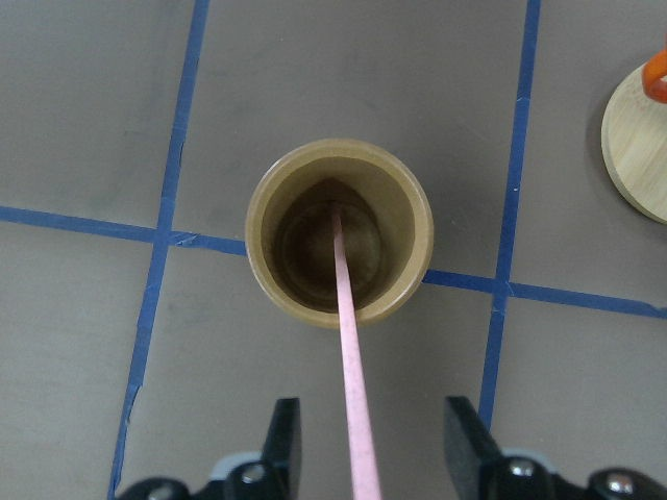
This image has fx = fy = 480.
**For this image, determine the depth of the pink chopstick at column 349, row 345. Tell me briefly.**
Looks like 18.4 cm.

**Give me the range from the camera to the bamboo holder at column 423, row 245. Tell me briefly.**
Roughly 21.0 cm from the viewpoint.

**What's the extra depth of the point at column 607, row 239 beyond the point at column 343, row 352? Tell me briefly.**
Close to 15.8 cm.

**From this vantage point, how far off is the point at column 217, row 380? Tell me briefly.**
The point at column 217, row 380 sits about 32.6 cm away.

